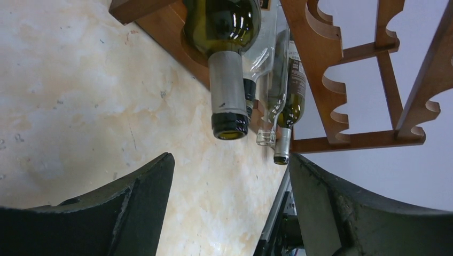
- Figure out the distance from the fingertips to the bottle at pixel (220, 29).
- About 10.2 centimetres.
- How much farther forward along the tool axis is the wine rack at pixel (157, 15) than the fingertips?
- About 10.3 centimetres.
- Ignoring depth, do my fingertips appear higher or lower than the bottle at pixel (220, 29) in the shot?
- Lower.
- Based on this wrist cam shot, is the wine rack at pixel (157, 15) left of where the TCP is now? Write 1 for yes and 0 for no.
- 1
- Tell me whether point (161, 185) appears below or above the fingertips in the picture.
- Below.
